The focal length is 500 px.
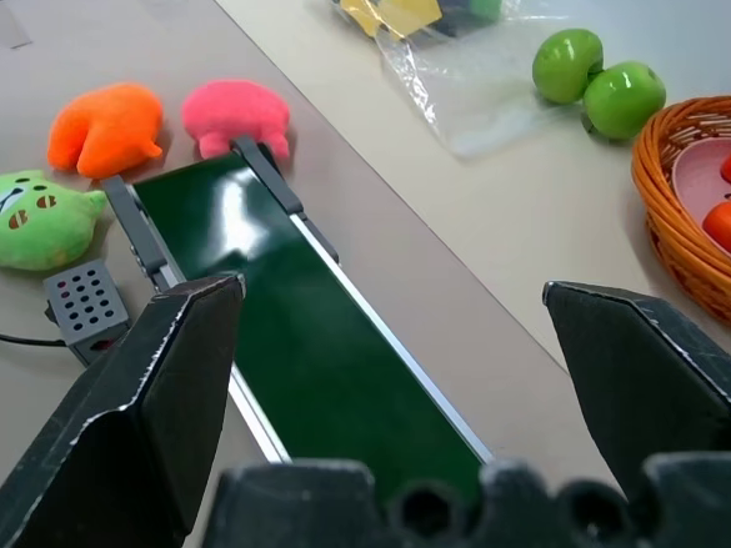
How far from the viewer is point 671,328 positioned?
0.230 feet

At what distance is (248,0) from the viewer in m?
0.620

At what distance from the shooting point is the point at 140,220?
311 mm

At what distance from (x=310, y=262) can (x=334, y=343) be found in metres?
0.060

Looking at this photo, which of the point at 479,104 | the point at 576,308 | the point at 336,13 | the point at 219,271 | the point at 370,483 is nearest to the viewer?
the point at 370,483

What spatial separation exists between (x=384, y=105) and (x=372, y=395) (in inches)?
13.56

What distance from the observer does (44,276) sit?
34.7 centimetres

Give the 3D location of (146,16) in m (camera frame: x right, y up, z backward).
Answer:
(-0.255, 0.301, -0.571)

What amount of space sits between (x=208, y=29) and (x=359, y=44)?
6.92 inches

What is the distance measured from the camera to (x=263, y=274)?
0.300 meters

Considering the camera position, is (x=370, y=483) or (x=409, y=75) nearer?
(x=370, y=483)

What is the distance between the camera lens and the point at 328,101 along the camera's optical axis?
0.504m

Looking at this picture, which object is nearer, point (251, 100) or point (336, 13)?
point (251, 100)

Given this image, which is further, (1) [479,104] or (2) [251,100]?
(1) [479,104]

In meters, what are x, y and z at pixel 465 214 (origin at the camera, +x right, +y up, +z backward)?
(0.085, 0.052, -0.428)

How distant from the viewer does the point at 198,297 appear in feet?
0.255

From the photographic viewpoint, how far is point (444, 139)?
0.482 metres

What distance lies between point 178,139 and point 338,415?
12.40 inches

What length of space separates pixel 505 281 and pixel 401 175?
0.137m

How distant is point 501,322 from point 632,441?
29.1 centimetres

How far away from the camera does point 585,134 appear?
1.671ft

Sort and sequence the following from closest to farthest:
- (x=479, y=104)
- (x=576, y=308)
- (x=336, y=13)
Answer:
(x=576, y=308) → (x=479, y=104) → (x=336, y=13)

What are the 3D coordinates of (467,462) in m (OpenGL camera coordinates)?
(0.049, -0.090, -0.239)
